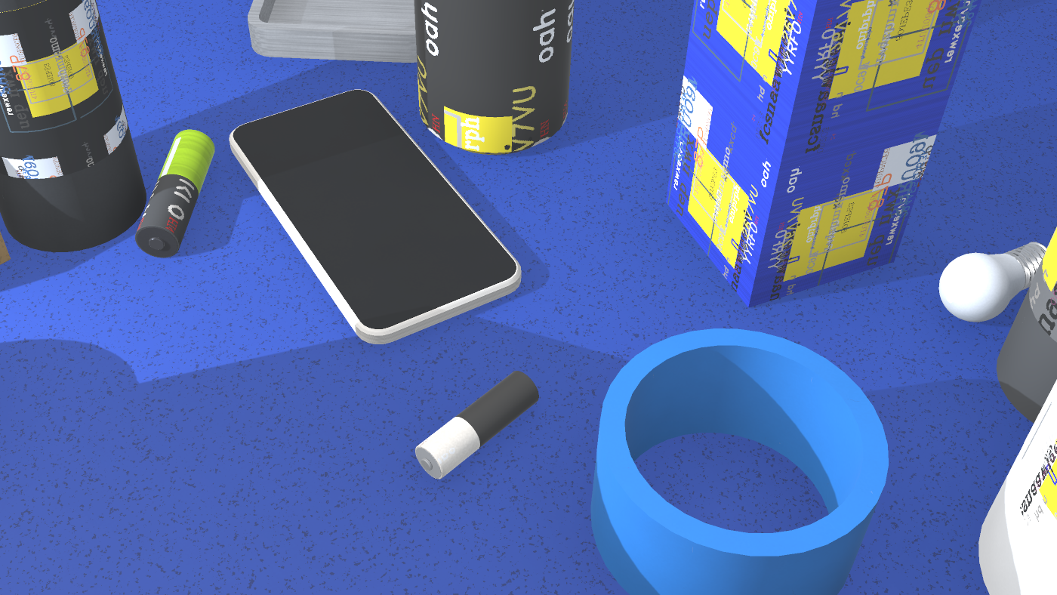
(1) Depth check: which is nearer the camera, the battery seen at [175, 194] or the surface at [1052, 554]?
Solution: The surface at [1052, 554] is in front.
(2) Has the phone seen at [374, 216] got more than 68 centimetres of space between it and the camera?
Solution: nope
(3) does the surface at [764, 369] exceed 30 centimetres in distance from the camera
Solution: yep
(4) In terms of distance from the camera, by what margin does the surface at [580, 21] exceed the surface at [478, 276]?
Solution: Just about 15.1 centimetres.
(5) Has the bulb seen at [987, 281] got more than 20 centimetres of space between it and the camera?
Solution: yep
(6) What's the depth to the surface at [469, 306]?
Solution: It's roughly 48.2 centimetres from the lens.
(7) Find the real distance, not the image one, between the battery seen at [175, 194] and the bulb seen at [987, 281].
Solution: Estimated: 33.3 centimetres.
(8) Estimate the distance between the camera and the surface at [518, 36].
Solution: About 50.6 centimetres.
